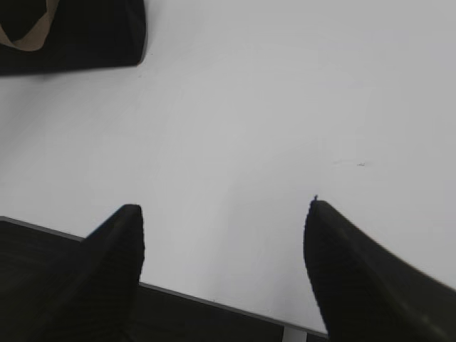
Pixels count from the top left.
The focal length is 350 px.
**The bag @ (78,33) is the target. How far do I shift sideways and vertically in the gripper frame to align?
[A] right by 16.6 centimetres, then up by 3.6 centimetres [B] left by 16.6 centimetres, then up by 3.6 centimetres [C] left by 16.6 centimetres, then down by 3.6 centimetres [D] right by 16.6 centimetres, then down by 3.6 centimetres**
B

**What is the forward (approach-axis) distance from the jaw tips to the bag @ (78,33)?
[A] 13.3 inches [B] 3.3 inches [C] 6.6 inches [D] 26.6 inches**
A

